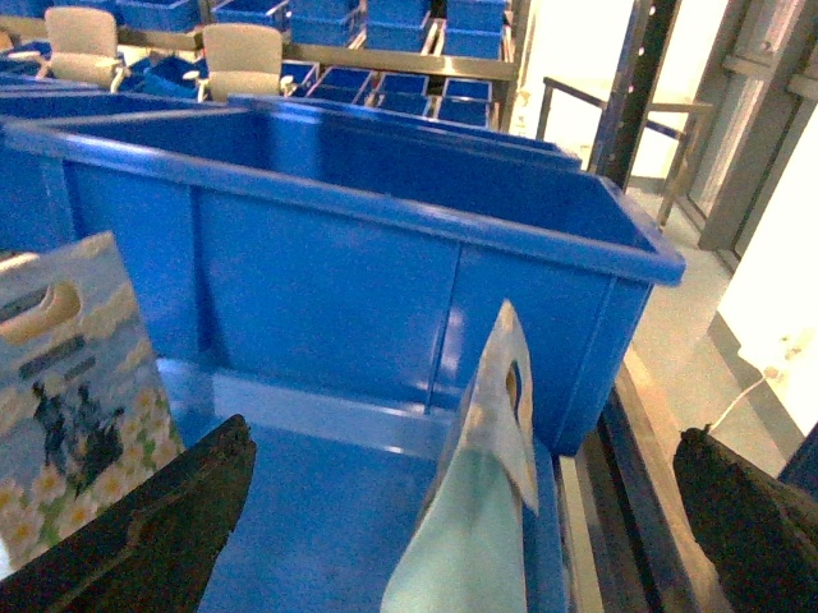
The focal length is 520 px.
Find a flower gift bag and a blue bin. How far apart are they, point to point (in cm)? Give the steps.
Flower gift bag: pixel (86, 427), depth ≈ 27.0 cm
Blue bin: pixel (339, 254), depth ≈ 33.2 cm
Gap across the image ≈ 15.9 cm
Depth gap = 33.2 − 27.0 = 6.2 cm
Straight-line distance = √(gap across the image² + depth gap²) = √(15.9² + 6.2²) = 17.1 cm
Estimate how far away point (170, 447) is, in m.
0.33
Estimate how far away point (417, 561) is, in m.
0.18
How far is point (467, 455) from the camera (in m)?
0.16
